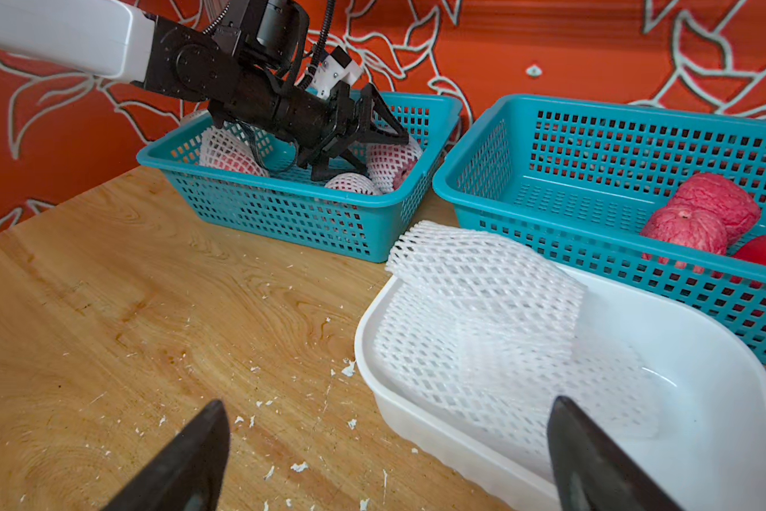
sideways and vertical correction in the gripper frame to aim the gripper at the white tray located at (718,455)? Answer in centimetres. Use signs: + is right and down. (20.7, 15.7)
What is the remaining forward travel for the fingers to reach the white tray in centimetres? 9.0
